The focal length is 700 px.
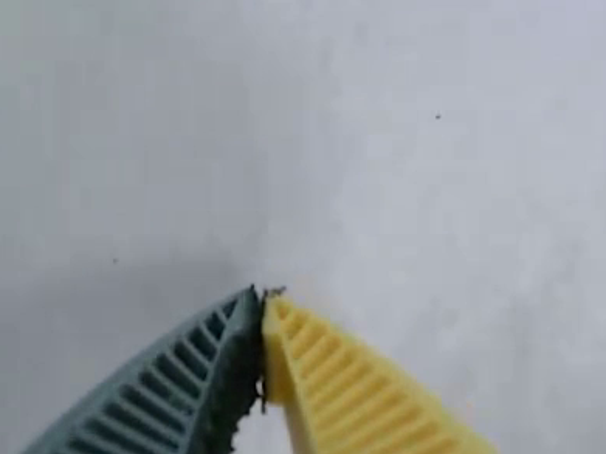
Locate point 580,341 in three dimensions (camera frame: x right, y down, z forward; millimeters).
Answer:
(57, 23, 147)

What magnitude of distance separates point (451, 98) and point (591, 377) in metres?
0.064

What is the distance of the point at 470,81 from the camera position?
14.7cm

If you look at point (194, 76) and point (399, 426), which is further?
point (194, 76)

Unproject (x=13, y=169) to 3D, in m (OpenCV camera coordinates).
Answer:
(-0.058, -0.011, 0.139)

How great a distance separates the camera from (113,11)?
14.1cm

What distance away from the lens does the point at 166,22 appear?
0.467ft

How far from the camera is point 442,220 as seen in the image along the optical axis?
14.5cm

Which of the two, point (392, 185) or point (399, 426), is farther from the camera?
point (392, 185)

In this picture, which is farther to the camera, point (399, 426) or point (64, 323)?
point (64, 323)

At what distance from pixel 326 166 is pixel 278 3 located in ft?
0.117

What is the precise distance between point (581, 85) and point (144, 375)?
0.352 ft

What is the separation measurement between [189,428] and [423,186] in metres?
0.073

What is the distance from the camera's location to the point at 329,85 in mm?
144

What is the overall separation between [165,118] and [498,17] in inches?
2.90

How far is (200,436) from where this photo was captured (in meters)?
0.097

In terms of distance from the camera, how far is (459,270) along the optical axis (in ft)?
0.477

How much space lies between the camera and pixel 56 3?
0.141m

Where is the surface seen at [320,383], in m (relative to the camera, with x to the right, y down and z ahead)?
(0.003, 0.024, 0.109)

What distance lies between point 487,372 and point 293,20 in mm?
83

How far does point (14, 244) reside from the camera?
138 millimetres
